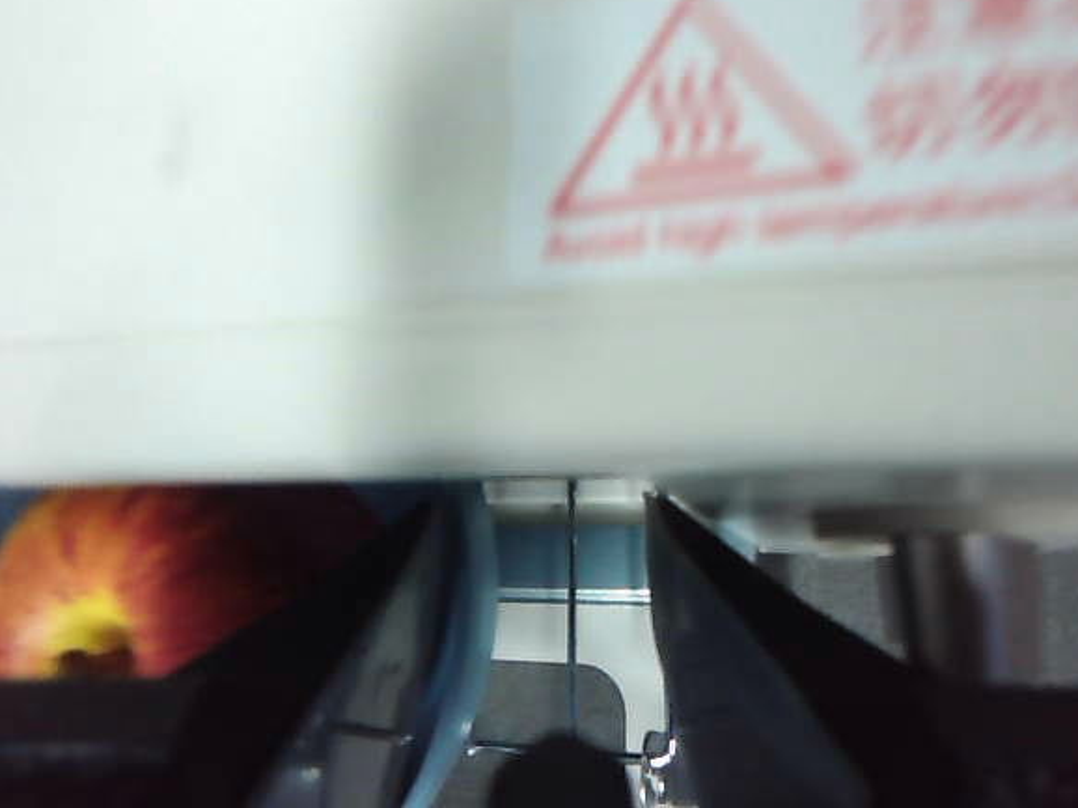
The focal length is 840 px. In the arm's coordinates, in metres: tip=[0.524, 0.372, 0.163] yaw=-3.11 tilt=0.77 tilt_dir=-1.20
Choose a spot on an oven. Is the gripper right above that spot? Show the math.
Oven: pixel (221, 193)
Going straight down, the gripper lands at: (549, 520)
Error right in the image ≈ -0.009 m
Error up in the image ≈ 0.019 m
Image right, in the arm's axes = (cos(yaw), sin(yaw)) = (cos(-3.11), sin(-3.11)) = (-1.000, -0.032)
Image up, in the arm's axes = (-sin(yaw), cos(yaw)) = (0.032, -1.000)
Move = error right × image right + error up × image up = -0.009 × (-1.000, -0.032) + 0.019 × (0.032, -1.000) = (0.010, -0.019) m
New position = tip + move = (0.524, 0.372) + (0.010, -0.019) = (0.534, 0.353) m
Distance to move = √(0.010² + (-0.019)²) = 0.021 m
Lined up (within 0.02 m)? 0.021 ≥ 0.02, so no
